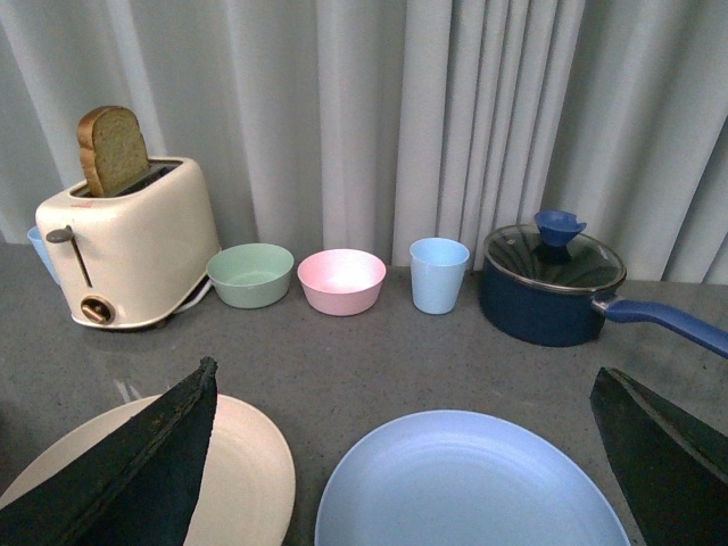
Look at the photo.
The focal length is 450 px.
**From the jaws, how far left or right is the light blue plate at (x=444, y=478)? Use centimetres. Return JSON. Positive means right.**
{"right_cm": 6.0}

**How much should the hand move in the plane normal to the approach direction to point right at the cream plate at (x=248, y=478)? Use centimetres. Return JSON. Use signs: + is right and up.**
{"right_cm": -10.6, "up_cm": -26.6}

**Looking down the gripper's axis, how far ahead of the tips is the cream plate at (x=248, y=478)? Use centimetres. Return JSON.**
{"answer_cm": 16.8}

